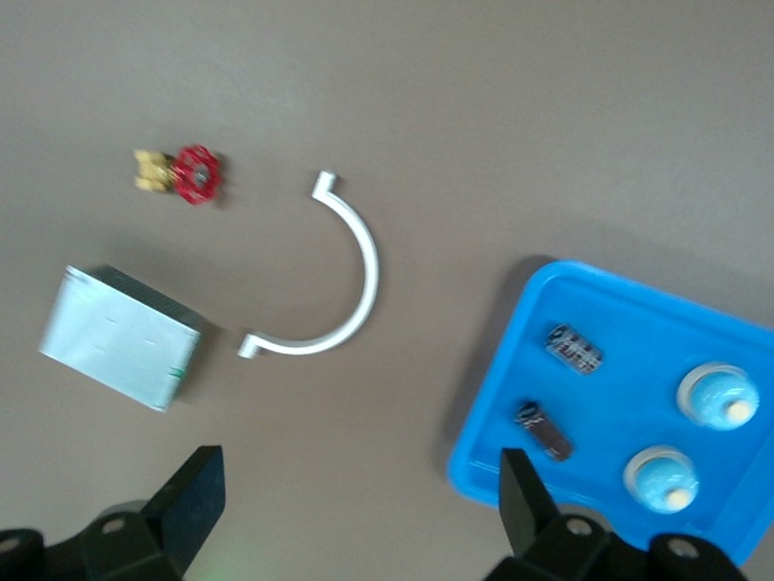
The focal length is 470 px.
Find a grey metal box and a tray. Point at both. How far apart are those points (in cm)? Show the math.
Grey metal box: at (119, 337), depth ~ 44.6 cm
Tray: at (486, 450), depth ~ 50.0 cm
Difference in the image plane ~ 38.4 cm
Depth difference = 50.0 - 44.6 = 5.4 cm
Distance = sqrt(difference in the image plane**2 + depth difference**2) = sqrt(38.4**2 + 5.4**2) = 38.8 cm
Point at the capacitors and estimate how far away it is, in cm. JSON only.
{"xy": [575, 349], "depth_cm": 43.9}
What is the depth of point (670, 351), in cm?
46.5
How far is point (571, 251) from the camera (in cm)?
44.8
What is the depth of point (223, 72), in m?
0.42
